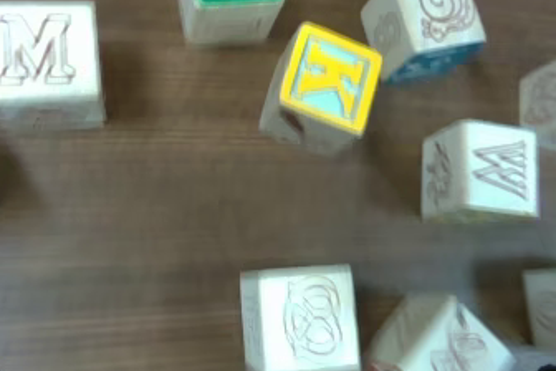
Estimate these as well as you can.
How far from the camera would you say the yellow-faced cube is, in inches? The depth is 6.8 inches.
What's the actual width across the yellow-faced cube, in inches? Approximately 1.3 inches.
